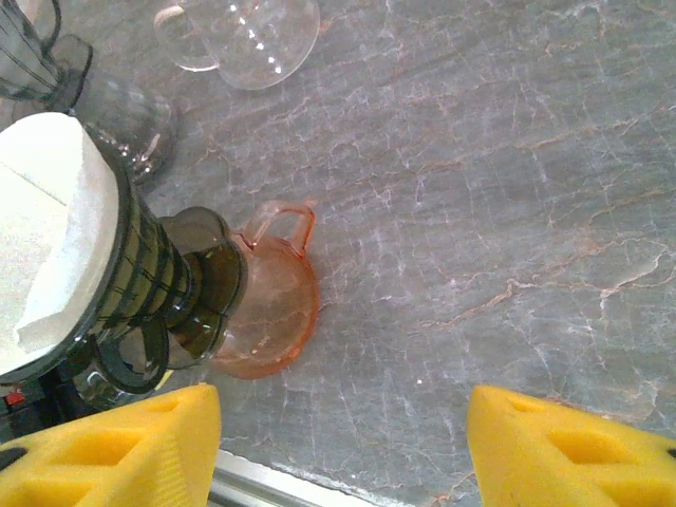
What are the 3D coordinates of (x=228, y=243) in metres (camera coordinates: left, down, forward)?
(0.063, -0.004, 0.227)

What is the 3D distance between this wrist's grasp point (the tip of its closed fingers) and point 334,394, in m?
0.188

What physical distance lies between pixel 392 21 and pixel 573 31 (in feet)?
0.448

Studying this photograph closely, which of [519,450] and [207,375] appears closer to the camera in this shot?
[519,450]

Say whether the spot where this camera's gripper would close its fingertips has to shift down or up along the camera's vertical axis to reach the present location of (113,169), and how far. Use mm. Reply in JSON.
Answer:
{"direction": "up", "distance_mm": 66}

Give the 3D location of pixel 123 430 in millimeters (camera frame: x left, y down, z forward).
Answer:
(38, 31, 70)

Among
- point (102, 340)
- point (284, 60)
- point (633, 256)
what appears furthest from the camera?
point (284, 60)

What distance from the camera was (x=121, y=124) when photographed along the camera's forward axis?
35.5 cm

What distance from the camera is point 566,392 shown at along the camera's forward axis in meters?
0.218

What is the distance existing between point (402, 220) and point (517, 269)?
0.081 meters

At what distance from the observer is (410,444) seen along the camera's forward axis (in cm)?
24.4

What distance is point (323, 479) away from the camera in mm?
260

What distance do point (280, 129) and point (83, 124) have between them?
6.23 inches

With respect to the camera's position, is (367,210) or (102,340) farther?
(367,210)

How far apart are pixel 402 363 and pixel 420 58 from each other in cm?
22.6

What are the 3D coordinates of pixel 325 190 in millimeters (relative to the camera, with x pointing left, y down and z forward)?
(13, -46, 318)

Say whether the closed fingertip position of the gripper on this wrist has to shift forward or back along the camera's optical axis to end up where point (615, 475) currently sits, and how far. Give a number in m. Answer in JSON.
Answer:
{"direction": "back", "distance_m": 0.036}

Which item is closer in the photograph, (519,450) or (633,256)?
(519,450)

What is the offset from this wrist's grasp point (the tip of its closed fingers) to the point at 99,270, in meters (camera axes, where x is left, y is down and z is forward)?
(0.087, -0.028, 0.053)

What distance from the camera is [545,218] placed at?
246 millimetres

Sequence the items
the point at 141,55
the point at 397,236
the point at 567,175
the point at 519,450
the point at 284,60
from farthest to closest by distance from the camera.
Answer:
the point at 141,55, the point at 284,60, the point at 397,236, the point at 567,175, the point at 519,450

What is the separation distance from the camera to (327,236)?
12.06 inches

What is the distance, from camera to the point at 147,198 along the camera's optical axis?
405 mm

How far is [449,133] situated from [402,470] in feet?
0.720

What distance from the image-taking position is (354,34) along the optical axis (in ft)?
1.147

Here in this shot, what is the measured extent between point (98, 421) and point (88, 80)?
33.7 centimetres

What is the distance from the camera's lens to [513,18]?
11.44 inches
